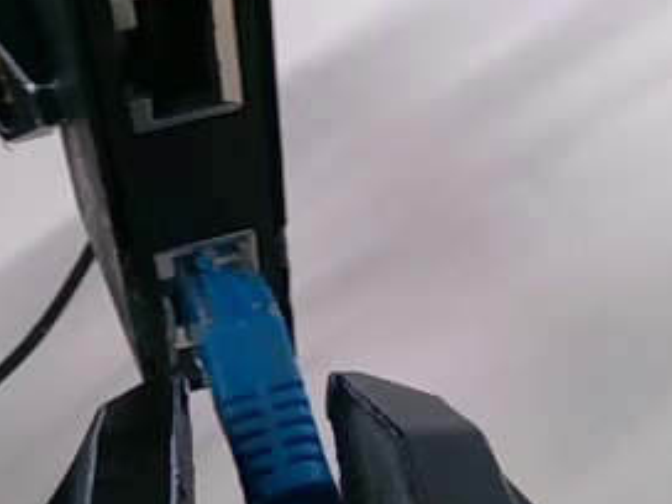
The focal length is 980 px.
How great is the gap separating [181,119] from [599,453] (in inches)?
6.52

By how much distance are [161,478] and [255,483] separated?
13 mm

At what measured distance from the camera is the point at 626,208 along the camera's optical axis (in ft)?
1.002

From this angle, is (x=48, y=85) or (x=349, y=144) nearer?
(x=48, y=85)

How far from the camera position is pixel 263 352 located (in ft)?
0.330

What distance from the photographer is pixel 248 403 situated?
9.8 cm

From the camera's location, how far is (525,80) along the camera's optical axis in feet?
1.249

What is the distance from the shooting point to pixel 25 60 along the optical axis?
0.420 ft

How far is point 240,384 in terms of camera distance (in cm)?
9.9

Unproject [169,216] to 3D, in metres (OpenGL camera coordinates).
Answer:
(-0.020, 0.004, -0.119)

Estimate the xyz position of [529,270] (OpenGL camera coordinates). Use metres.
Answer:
(0.057, -0.006, -0.305)

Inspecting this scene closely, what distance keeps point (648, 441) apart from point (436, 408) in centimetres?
17.3

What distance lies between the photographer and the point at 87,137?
11.5 cm

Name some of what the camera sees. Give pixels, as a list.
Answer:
- blue cable (255, 406)

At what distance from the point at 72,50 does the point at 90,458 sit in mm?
51

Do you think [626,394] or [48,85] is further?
[626,394]

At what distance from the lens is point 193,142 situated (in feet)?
0.379
